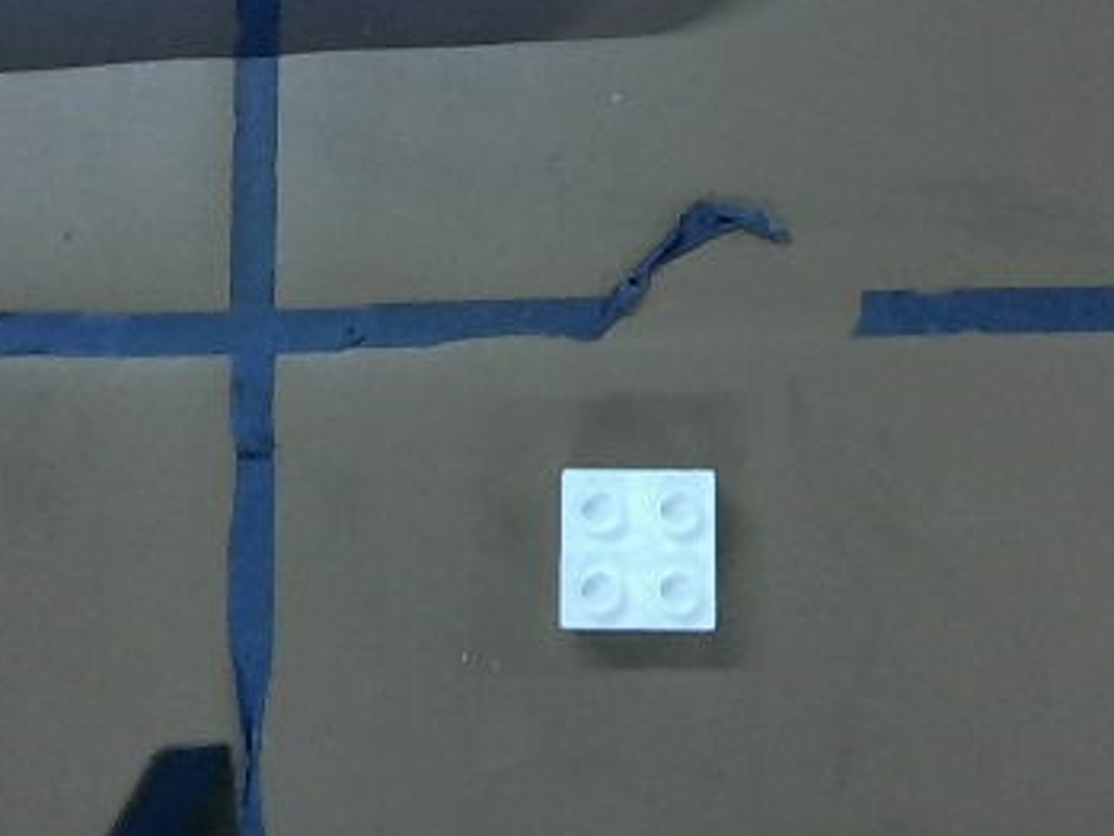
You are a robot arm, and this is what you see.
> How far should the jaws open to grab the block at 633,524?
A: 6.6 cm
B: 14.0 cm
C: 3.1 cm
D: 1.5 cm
C
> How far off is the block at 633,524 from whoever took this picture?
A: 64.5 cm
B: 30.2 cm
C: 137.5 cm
B
